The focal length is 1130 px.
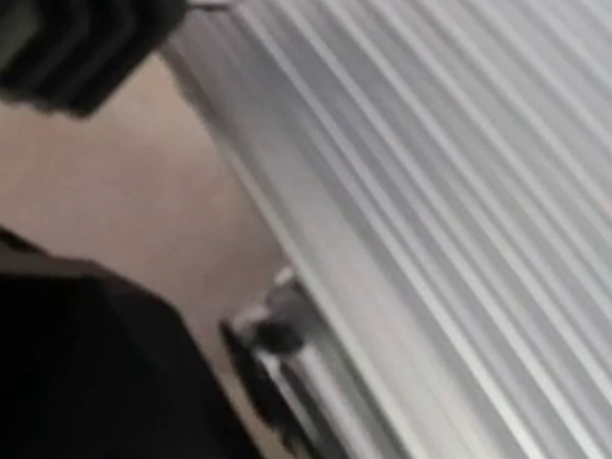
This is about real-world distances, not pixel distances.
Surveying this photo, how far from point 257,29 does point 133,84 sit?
0.094m

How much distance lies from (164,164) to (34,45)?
102 mm

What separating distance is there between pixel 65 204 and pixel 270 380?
10.9cm

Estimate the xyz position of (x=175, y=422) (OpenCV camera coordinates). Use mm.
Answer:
(-18, 27, 155)

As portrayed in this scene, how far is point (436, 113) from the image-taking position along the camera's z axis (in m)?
0.137

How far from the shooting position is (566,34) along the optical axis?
136mm

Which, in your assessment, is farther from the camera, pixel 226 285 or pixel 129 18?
pixel 226 285

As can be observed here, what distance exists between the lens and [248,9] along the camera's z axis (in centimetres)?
15.5

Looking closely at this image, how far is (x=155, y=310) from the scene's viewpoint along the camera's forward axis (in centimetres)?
17.0

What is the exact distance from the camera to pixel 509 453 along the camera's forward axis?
0.114 m

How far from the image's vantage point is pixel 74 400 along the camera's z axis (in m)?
0.162

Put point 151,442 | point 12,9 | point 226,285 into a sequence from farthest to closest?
point 226,285
point 151,442
point 12,9

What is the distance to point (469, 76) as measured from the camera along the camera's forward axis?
0.138 m

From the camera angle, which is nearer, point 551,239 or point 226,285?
point 551,239

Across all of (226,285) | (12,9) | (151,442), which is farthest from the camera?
(226,285)

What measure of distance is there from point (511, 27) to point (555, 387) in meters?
0.047

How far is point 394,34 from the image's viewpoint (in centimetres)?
14.5

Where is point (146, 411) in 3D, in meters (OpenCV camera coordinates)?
(-0.022, 0.026, 0.157)

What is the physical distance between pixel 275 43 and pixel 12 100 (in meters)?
0.037

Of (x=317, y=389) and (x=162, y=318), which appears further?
(x=162, y=318)

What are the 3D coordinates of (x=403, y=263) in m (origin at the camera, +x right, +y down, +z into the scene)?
(0.011, 0.004, 0.128)

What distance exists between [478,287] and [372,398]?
1.7 cm

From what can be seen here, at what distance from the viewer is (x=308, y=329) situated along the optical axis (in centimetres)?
13.5
